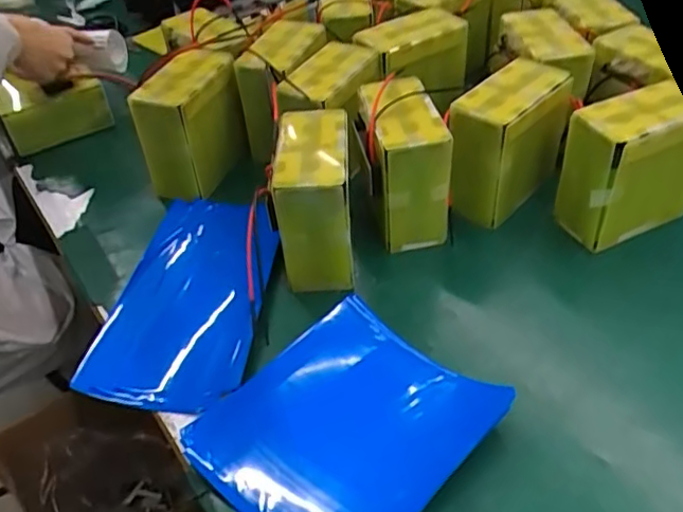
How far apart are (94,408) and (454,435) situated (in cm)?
74.4

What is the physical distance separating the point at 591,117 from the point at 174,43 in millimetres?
568

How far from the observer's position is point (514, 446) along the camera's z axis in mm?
535

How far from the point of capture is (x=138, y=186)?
87.4 cm

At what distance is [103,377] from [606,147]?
55.8 centimetres

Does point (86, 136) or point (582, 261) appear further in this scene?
point (86, 136)

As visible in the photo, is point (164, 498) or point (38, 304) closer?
point (38, 304)

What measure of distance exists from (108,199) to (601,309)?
2.175 ft

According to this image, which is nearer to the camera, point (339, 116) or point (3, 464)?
point (339, 116)

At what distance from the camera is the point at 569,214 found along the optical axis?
2.248 ft

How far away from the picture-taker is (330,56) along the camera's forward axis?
795 mm

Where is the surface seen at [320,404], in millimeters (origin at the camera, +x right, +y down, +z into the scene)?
(-18, 129, 542)

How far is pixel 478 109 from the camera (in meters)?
0.663

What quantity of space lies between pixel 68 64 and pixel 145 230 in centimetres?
28.2

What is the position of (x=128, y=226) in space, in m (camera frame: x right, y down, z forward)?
(-0.273, -0.037, 0.801)

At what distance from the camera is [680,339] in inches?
24.68

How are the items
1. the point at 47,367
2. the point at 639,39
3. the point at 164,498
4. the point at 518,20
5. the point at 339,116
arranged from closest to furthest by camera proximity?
the point at 339,116 < the point at 639,39 < the point at 518,20 < the point at 47,367 < the point at 164,498

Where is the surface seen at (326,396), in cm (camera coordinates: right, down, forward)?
(-1.3, 12.2, 54.1)

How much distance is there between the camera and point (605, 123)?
0.637m

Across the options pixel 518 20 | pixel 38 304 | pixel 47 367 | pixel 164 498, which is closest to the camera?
pixel 518 20

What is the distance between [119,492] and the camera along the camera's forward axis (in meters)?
1.144

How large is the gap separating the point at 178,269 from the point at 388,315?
25.7 cm

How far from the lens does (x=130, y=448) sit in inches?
42.68
